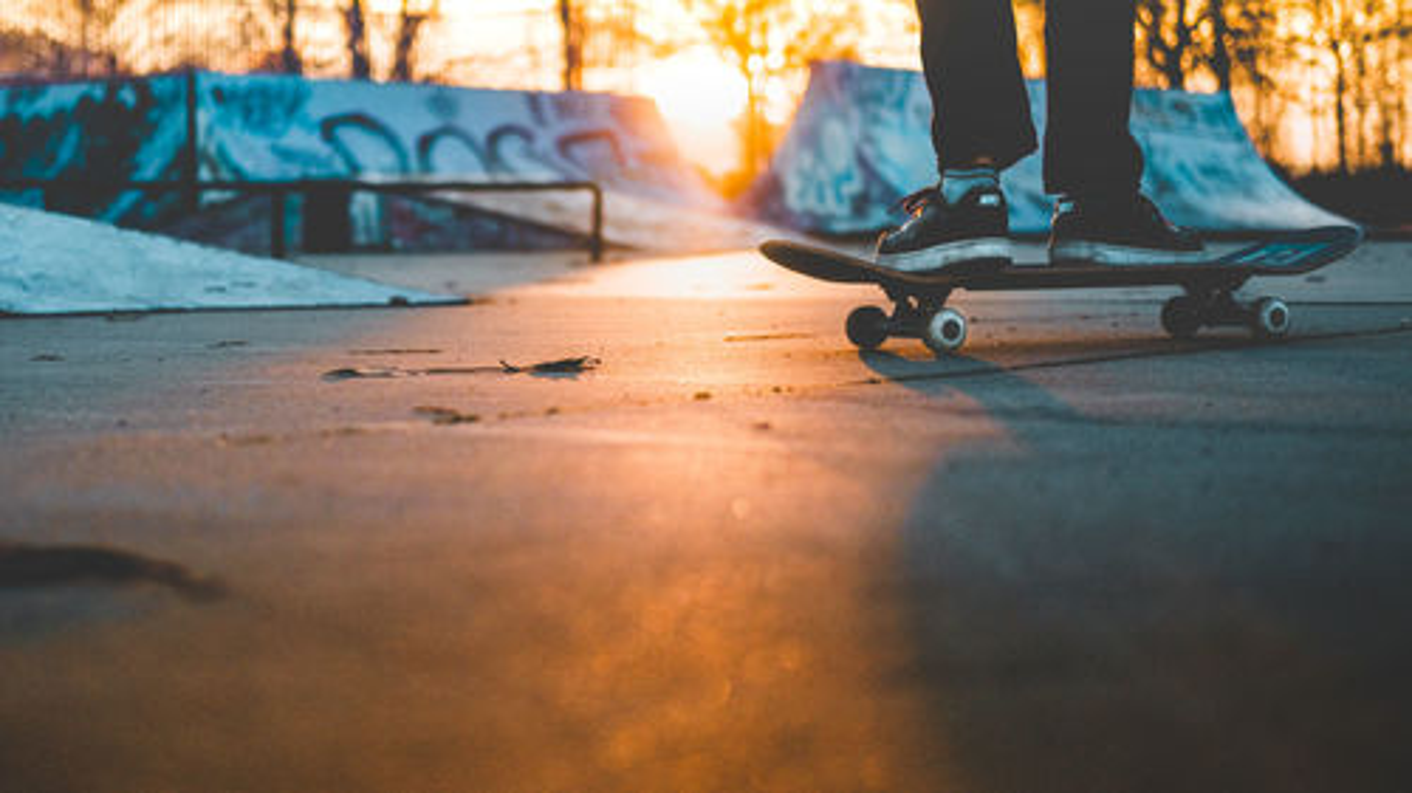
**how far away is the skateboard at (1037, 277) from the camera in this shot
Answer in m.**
Somewhere near 2.47 meters.

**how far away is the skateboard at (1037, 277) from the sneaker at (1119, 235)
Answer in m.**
roughly 0.13 meters

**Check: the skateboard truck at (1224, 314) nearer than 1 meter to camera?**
No

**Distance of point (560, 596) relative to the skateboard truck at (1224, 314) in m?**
1.46 meters

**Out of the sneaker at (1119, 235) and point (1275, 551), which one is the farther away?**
The sneaker at (1119, 235), it's more distant.

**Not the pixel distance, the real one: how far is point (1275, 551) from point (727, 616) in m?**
My estimate is 0.36 meters.

